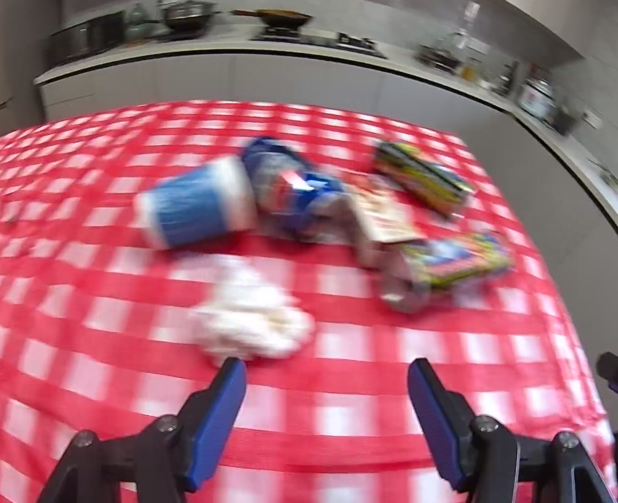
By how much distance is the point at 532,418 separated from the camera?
7.00 inches

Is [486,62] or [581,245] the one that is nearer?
[581,245]

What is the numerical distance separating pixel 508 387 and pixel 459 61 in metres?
2.002

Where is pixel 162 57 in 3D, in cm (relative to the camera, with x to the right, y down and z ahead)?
(-75.6, -102.0, 121.2)

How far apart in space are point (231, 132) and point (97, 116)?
1.016 feet

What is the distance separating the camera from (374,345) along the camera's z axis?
0.700ft

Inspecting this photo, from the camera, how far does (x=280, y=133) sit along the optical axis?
16.35 inches

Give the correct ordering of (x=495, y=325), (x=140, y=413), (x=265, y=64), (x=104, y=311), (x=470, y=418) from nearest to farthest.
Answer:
1. (x=470, y=418)
2. (x=140, y=413)
3. (x=104, y=311)
4. (x=495, y=325)
5. (x=265, y=64)

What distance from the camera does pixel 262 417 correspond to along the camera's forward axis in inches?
6.57

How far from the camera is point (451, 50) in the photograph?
1532 mm

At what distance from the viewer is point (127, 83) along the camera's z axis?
1274 mm

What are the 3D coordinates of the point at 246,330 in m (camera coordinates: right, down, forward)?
(-0.037, 0.046, 0.172)

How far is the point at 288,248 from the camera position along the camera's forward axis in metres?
0.264

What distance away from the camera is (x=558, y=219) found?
1.138 meters

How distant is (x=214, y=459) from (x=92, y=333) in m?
0.173

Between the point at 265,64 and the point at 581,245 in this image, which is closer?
the point at 581,245

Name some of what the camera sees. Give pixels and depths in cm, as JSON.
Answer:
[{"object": "red-and-white checked tablecloth", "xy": [83, 354], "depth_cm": 16.7}]

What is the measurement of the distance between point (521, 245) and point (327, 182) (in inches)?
11.20
